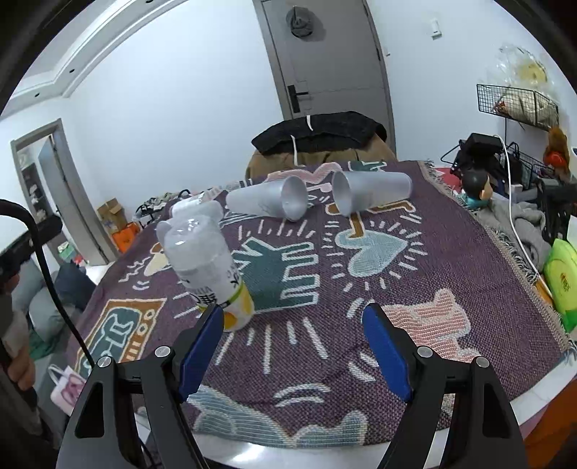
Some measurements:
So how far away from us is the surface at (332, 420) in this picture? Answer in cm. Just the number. 14.6
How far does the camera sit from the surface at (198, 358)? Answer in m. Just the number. 0.077
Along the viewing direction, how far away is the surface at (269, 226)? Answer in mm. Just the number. 433
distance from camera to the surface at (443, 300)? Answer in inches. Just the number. 8.2
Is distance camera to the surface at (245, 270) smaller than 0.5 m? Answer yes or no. yes
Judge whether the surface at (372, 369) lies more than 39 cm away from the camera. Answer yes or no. no
